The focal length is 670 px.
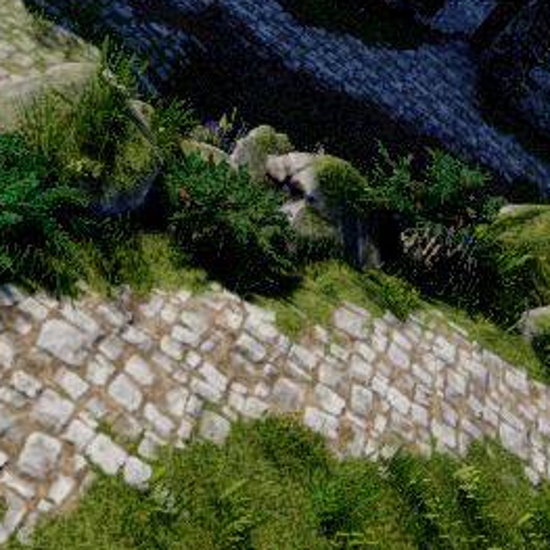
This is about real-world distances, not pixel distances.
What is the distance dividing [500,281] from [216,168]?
19.6 feet

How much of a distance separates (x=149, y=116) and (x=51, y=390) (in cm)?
499

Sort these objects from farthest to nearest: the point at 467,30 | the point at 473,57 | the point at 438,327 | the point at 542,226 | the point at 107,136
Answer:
the point at 467,30, the point at 473,57, the point at 542,226, the point at 438,327, the point at 107,136

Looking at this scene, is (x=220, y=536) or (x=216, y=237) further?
(x=216, y=237)

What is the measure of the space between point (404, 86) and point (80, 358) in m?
15.9

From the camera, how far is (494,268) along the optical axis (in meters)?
11.1

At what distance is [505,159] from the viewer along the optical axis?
20.4 m

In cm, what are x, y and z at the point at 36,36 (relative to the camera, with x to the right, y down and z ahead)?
(-447, -447, 1210)

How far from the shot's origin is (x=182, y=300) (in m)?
7.65

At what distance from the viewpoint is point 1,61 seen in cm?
1125

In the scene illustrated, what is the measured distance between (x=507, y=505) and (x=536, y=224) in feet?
20.7

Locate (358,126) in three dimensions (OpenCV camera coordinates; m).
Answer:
(2.08, -3.78, 16.80)

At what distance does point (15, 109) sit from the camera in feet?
24.4

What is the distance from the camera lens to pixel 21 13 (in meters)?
12.3

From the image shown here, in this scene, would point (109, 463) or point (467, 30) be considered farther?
point (467, 30)

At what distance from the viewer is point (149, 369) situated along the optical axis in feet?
22.3

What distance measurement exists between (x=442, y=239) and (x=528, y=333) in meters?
2.05

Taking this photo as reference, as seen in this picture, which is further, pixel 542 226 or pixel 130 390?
pixel 542 226

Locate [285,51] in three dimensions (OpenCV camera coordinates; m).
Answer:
(0.25, -5.89, 17.27)

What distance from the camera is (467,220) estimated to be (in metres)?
11.6

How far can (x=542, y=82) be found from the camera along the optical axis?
22.8 m

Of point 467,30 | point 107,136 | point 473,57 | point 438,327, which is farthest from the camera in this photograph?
point 467,30

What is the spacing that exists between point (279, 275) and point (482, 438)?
340cm
